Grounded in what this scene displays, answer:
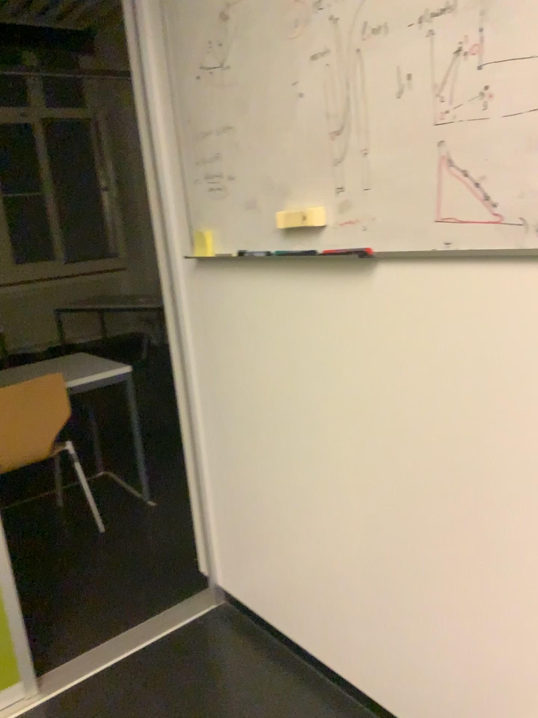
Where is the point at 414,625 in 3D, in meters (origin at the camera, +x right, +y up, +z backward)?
(0.36, -0.66, -1.45)

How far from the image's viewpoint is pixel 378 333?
4.41ft

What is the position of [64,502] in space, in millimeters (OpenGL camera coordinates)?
(-1045, -775, -3088)

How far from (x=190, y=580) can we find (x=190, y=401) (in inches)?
31.7

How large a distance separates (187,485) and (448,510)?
1.12 meters

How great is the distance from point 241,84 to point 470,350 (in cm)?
89

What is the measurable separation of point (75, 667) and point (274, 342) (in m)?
1.26

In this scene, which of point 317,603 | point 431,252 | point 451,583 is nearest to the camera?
point 431,252

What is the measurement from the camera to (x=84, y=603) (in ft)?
7.53

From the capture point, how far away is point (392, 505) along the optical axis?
143 centimetres

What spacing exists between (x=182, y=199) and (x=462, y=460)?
1.12m

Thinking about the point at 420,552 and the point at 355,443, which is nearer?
the point at 420,552

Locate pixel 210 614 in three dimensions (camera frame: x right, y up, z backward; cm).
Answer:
(-21, -95, -216)

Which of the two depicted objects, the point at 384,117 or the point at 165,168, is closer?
the point at 384,117

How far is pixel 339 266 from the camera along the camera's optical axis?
140 centimetres

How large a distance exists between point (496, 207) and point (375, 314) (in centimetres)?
37

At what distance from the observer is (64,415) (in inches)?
107

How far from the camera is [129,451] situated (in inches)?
144

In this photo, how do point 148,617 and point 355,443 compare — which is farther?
point 148,617

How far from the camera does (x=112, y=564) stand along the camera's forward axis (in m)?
2.55

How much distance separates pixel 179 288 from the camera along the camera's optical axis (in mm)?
1934

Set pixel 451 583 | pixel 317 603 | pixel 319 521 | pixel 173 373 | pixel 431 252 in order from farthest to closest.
pixel 173 373, pixel 317 603, pixel 319 521, pixel 451 583, pixel 431 252

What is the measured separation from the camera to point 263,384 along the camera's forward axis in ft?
5.69
